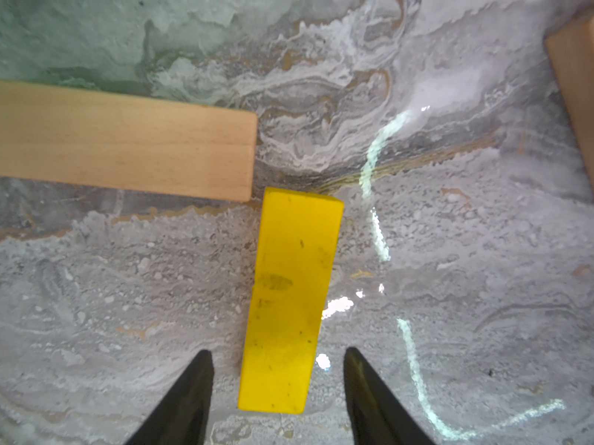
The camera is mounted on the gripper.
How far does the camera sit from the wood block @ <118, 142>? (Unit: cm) 7.9 cm
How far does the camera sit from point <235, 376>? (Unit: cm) 12.0 cm
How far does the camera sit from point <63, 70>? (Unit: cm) 8.4 cm
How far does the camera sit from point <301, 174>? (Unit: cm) 10.3 cm
